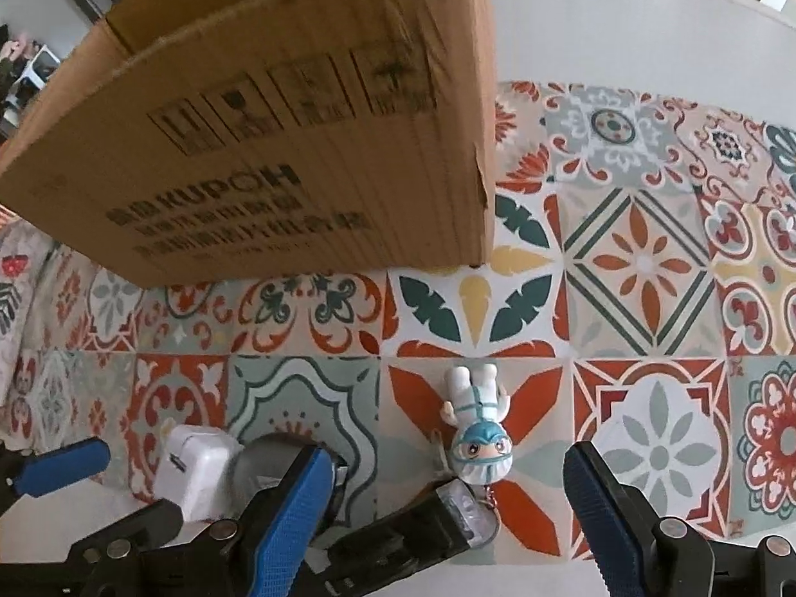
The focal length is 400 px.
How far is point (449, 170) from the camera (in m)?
0.117
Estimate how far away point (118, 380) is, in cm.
21.4
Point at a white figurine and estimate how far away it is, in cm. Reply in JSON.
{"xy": [474, 408], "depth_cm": 16.6}
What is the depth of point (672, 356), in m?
0.180
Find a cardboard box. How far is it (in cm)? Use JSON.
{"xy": [285, 103], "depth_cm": 8.6}
